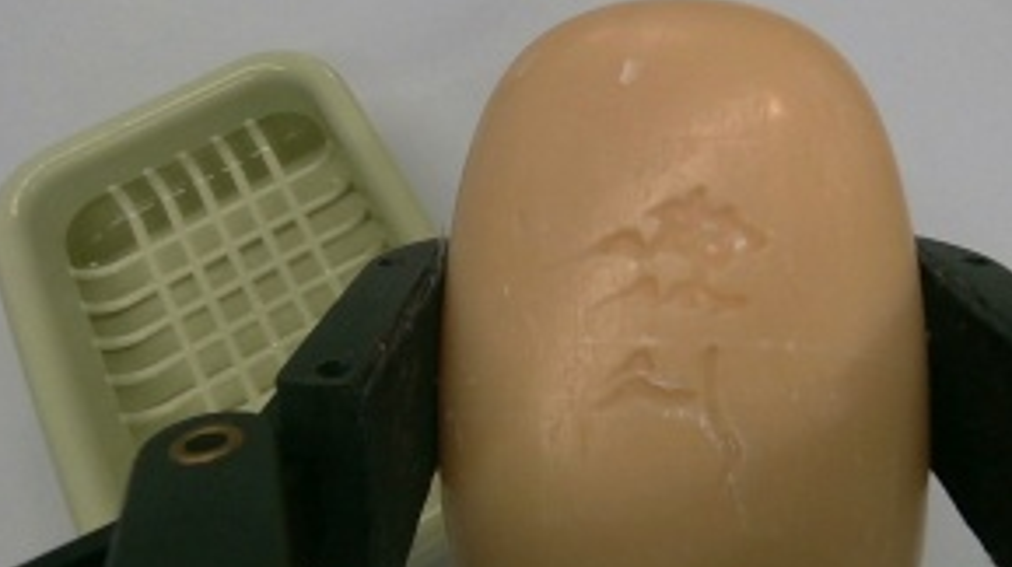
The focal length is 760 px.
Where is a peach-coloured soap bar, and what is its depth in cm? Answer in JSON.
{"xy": [688, 362], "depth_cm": 7.5}
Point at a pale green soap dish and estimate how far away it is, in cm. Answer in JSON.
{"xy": [187, 229], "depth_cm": 18.2}
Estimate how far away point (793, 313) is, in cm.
7.7
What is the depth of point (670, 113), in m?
0.081
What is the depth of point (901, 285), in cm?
8.4
